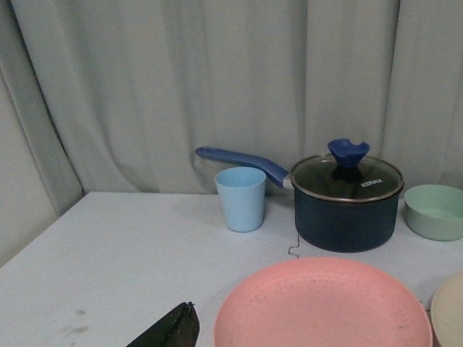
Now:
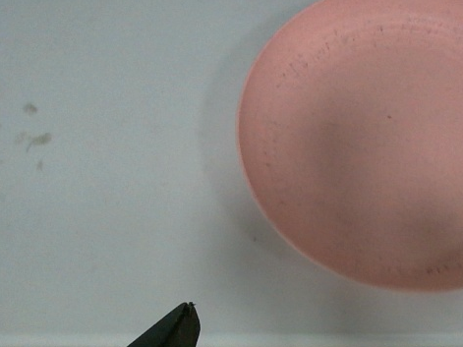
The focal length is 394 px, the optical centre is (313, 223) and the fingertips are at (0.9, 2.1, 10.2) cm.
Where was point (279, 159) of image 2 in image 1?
[239, 346]
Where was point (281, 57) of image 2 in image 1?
[250, 291]
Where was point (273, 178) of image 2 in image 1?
out of view
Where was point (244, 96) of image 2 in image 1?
[222, 309]
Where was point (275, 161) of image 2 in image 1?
out of view
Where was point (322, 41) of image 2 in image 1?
[277, 285]
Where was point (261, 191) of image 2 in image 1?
out of view
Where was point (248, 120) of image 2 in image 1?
[222, 322]
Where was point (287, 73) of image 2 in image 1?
[253, 300]
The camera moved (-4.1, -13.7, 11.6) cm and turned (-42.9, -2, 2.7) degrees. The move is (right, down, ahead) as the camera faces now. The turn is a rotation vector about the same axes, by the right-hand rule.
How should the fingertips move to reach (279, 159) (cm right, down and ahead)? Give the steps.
Match in image 1: (239, 346)
Lens distortion: small
Corrected for the turn = (239, 346) rotated by (42.9, 2, -2.7) degrees = (249, 38)
Shift in y = 38 − 159 = -121 px
Pixels from centre = 38 − 223 = -185 px
Depth = (focal length × move down − pixels from centre × move ahead) / shift = (394 × (-13.7) − (-185) × 11.6) / (-121) = (-5397.8 − (-2146)) / (-121) = -3251.8 / (-121) = 26.9 cm
Right of the camera = (x − centre x) × depth / focal length = (279 − 313) × 26.9 / 394 = -2.3 cm
Down from the camera = (y − centre y) × depth / focal length = (159 − 223) × 26.9 / 394 = -4.4 cm
From the fingertips = (right, down, depth) − fingertips = (-2.3, -4.4, 26.9) − (0.9, 2.1, 10.2) = (-3.2, -6.5, 16.7) cm
Is that point where the fingertips would close? no
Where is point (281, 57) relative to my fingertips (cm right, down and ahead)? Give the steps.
Match in image 1: (250, 291)
Lens distortion: small
Corrected for the turn = (250, 291) rotated by (42.9, 2, -2.7) degrees = (251, -30)
Shift in y = -30 − 57 = -87 px
Pixels from centre = -30 − 223 = -253 px
Depth = (focal length × move down − pixels from centre × move ahead) / shift = (394 × (-13.7) − (-253) × 11.6) / (-87) = (-5397.8 − (-2934.8)) / (-87) = -2463 / (-87) = 28.3 cm
Right of the camera = (x − centre x) × depth / focal length = (281 − 313) × 28.3 / 394 = -2.3 cm
Down from the camera = (y − centre y) × depth / focal length = (57 − 223) × 28.3 / 394 = -11.9 cm
From the fingertips = (right, down, depth) − fingertips = (-2.3, -11.9, 28.3) − (0.9, 2.1, 10.2) = (-3.2, -14.0, 18.1) cm
Is that point where the fingertips would close? no
